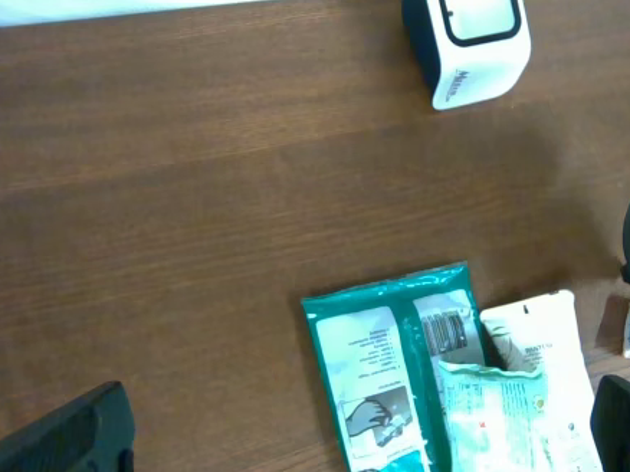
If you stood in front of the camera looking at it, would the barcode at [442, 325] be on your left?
yes
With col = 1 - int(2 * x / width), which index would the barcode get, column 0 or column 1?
column 0
